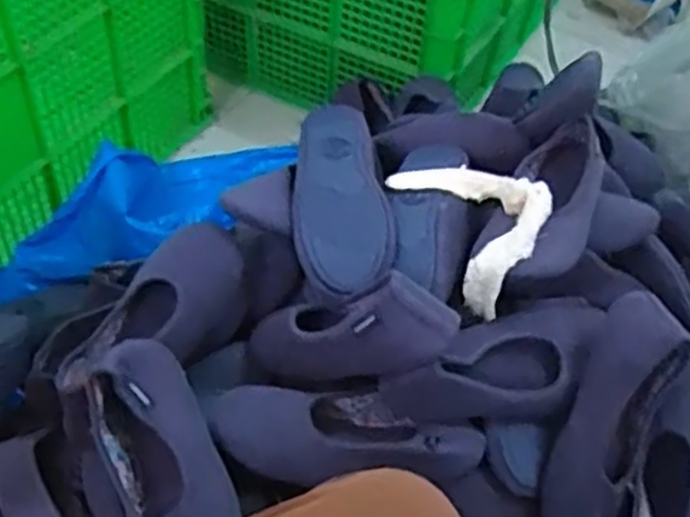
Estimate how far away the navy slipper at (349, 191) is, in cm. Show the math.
Opposite edges: (312, 111), (362, 296)
Physical size across the view ≈ 20.2 cm
Size in the image = sqrt((362 - 312)^2 + (296 - 111)^2) = 192 px
Focal length ≈ 810 px
Distance from the camera = focal length * physical size / size in the image = 810 * 20.2 / 192 = 85.2 cm
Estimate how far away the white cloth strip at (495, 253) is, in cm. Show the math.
Opposite edges: (386, 186), (549, 186)
Physical size across the view ≈ 16.6 cm
Size in the image = 549 - 386 = 163 px
Distance from the camera = focal length * physical size / size in the image = 810 * 16.6 / 163 = 82.5 cm
